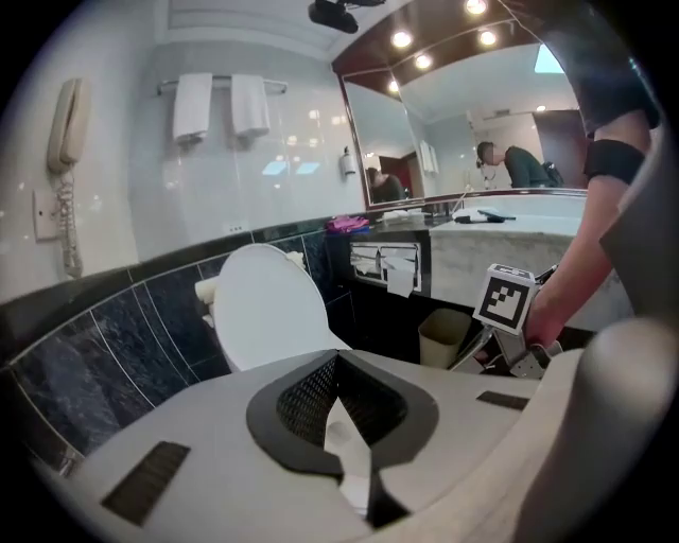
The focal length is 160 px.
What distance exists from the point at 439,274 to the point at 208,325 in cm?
86.5

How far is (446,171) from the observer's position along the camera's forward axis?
0.777 metres

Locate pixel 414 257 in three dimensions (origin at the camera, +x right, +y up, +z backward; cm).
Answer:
(24.7, 3.7, -47.5)

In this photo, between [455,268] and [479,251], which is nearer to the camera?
[479,251]

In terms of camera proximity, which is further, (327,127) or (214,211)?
(327,127)

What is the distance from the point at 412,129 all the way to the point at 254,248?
1194mm

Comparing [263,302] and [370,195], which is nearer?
[263,302]

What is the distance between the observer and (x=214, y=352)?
556 mm

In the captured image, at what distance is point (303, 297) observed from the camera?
1.766ft

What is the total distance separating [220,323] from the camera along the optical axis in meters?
0.383

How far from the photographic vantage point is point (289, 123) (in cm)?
61.8

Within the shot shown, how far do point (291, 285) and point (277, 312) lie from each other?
0.319ft

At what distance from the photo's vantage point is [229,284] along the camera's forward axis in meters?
0.415

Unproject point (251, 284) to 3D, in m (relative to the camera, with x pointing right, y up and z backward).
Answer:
(-0.254, -0.048, -0.454)

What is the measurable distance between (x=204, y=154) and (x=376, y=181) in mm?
925

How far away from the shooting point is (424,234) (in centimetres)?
42.6

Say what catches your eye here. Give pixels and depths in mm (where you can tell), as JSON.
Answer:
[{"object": "beige waste bin", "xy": [445, 333], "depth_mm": 764}, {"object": "raised lid", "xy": [266, 308], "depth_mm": 471}, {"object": "large mirror", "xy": [467, 117]}, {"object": "cream wall telephone", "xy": [64, 127]}, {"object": "rail", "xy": [222, 77]}]

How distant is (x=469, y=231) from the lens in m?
0.323
